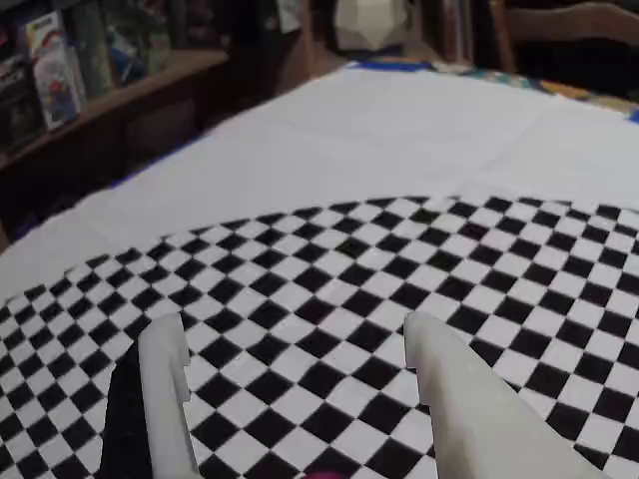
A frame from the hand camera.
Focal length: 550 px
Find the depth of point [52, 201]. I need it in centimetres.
It's about 117.6 centimetres away.
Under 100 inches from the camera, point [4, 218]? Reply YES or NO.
YES
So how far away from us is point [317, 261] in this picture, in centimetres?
That's 36.7 centimetres.
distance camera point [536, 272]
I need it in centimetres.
About 33.5 centimetres from the camera.
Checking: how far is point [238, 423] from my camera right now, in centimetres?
The camera is 25.8 centimetres from point [238, 423].
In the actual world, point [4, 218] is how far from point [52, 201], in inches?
My estimate is 6.1 inches.
